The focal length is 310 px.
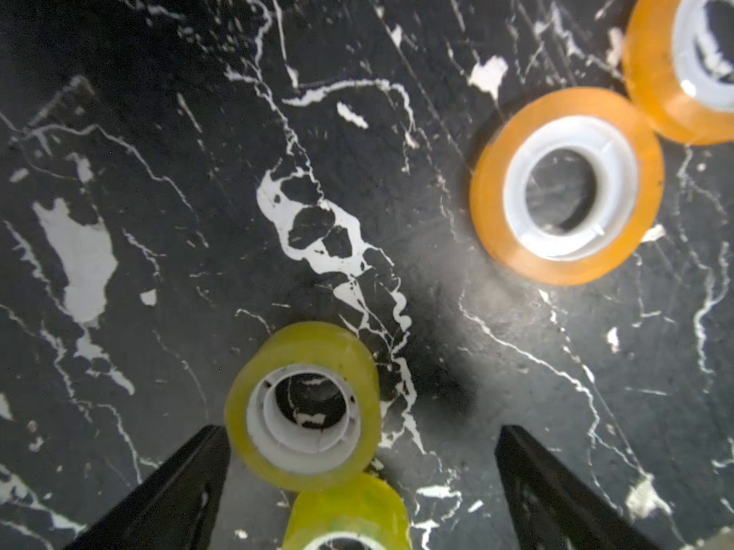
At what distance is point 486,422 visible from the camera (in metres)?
0.114

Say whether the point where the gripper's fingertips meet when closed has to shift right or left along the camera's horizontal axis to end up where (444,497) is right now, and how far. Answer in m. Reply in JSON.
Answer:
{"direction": "right", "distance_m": 0.030}

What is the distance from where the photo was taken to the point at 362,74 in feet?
0.304

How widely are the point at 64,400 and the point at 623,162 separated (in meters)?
0.205

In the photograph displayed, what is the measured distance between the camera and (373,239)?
102 mm

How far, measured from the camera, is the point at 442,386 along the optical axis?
112 millimetres

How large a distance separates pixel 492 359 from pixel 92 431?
0.152 meters

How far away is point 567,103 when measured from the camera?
0.087 m

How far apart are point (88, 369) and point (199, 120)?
9.4 cm

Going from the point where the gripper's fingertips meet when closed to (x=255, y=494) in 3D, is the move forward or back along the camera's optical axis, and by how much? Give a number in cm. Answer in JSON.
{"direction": "forward", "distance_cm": 2.6}

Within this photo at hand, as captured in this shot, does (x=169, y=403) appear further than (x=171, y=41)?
Yes

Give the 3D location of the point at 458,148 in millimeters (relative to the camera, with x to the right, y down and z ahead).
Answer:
(28, -37, 96)

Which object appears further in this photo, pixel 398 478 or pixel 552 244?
pixel 398 478

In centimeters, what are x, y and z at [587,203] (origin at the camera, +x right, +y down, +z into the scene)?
(7.0, -2.1, 9.8)

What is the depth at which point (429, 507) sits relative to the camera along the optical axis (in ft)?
0.399

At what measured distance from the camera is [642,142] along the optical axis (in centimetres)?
8.9

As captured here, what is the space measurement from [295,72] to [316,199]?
0.118ft

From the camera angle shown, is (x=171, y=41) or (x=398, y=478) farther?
(x=398, y=478)

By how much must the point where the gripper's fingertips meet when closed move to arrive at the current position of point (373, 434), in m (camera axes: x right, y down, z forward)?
(0.003, -0.002, 0.001)

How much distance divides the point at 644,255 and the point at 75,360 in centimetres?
20.1

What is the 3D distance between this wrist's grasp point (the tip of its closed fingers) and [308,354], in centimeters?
3.2

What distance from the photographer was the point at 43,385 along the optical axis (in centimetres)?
11.4

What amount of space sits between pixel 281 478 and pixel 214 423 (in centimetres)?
3.4

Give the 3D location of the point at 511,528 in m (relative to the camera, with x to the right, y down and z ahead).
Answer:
(0.056, 0.093, 0.123)

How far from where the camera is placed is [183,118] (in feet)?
0.315
